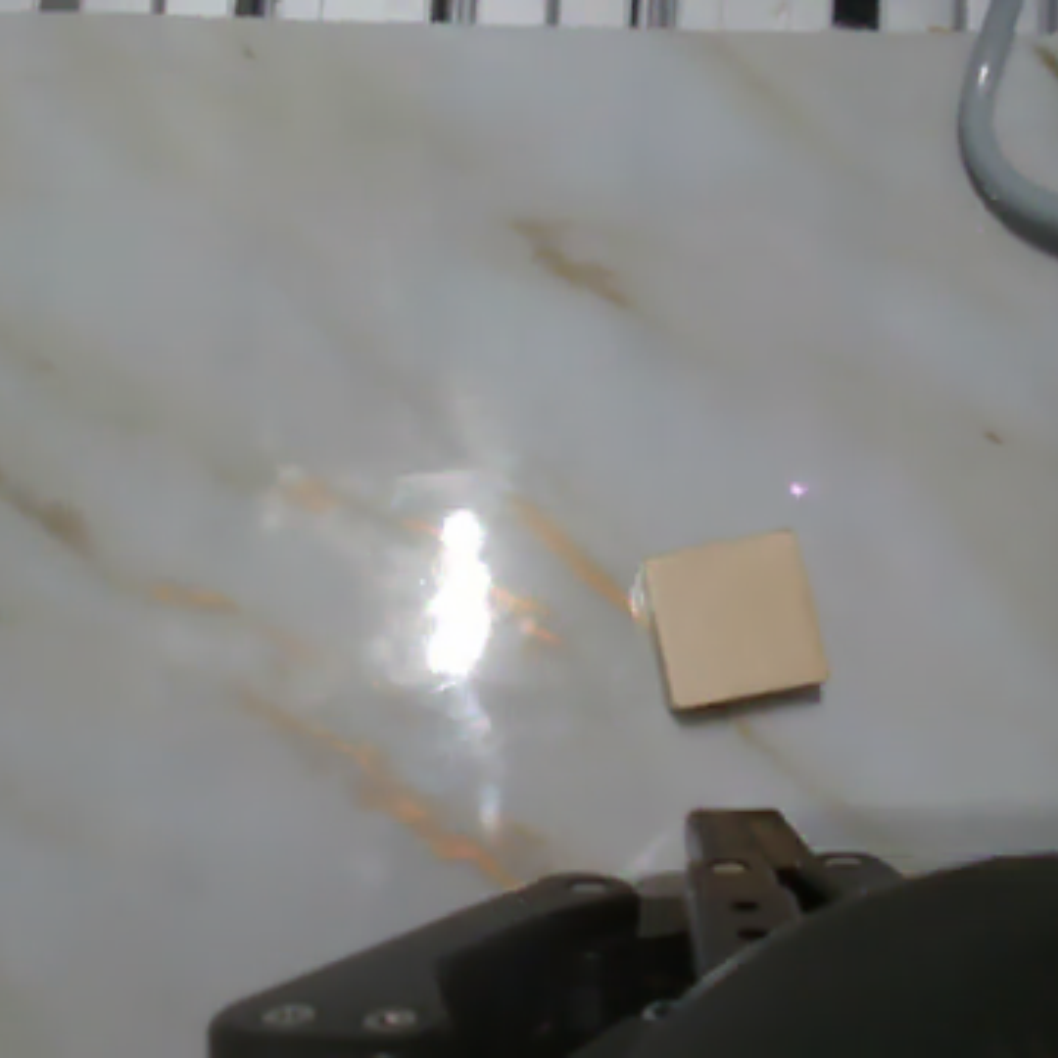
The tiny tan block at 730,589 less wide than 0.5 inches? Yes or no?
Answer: no
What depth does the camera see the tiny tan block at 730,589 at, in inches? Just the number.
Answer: 9.9
